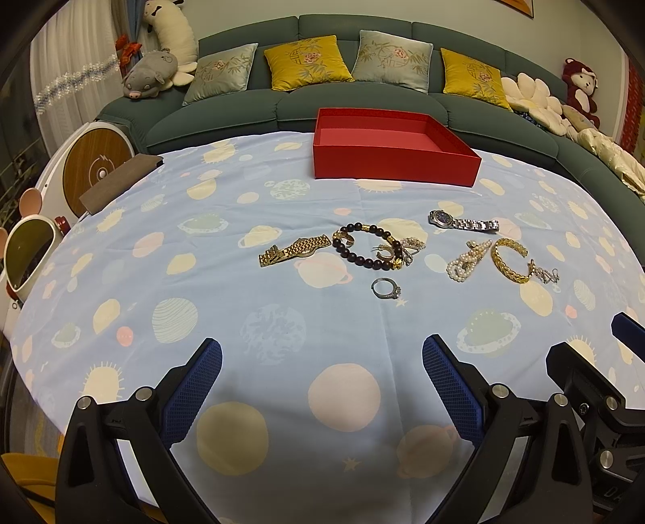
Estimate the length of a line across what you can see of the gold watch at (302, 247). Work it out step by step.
Real size ≈ 7.0 cm
Edges: (259, 258), (330, 241)
Size in the image = √((330 − 259)² + (258 − 241)²) = 73 px
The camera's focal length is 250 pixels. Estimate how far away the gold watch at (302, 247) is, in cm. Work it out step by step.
Distance from the camera = focal length × real size ÷ size in the image = 250 × 7.0 ÷ 73 = 24.0 cm
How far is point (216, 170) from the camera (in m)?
0.36
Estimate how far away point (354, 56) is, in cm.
100.5
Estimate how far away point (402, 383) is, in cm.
14.9
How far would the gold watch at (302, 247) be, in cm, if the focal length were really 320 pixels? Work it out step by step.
Distance from the camera = focal length × real size ÷ size in the image = 320 × 7.0 ÷ 73 = 30.7 cm
